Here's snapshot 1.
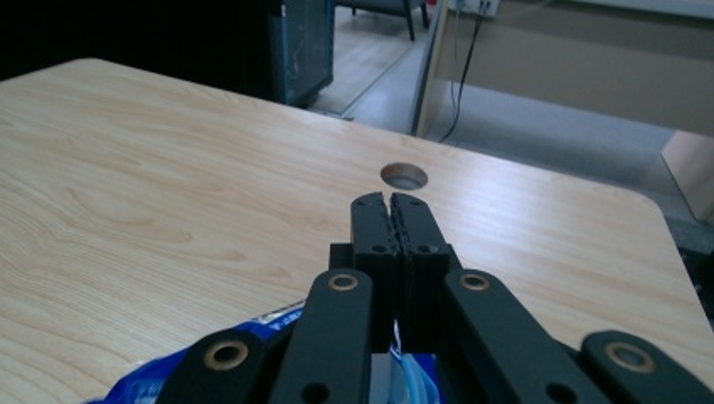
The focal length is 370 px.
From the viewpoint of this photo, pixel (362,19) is 3.46 m away.
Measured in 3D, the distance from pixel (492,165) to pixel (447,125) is 1.43 m.
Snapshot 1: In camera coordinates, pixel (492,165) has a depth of 0.41 m.
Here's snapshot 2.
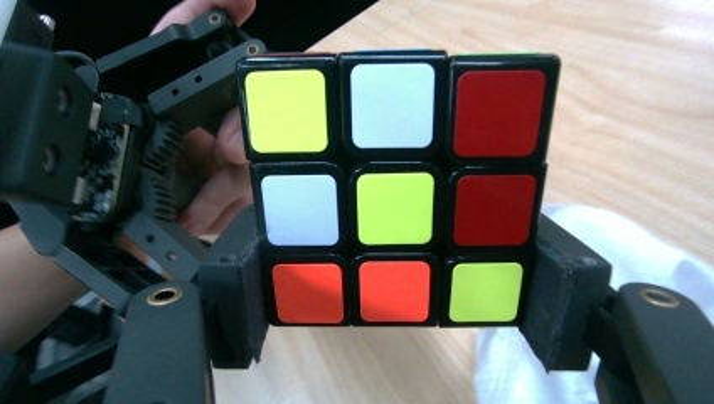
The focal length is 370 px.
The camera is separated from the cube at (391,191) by 0.07 m.
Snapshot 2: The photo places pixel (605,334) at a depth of 0.07 m.
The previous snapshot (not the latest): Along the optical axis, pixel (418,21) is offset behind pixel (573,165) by 1.79 m.
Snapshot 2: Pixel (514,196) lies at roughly 0.07 m from the camera.
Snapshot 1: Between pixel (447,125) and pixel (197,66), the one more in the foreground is pixel (197,66).
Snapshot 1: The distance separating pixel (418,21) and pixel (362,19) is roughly 0.52 m.
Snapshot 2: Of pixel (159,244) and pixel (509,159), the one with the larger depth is pixel (159,244).
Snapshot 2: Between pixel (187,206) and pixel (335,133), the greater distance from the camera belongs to pixel (187,206).
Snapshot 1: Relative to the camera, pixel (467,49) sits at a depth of 1.37 m.
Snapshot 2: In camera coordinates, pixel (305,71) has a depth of 0.07 m.
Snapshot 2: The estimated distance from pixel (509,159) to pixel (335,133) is 0.03 m.
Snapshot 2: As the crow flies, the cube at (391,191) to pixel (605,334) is 0.05 m.
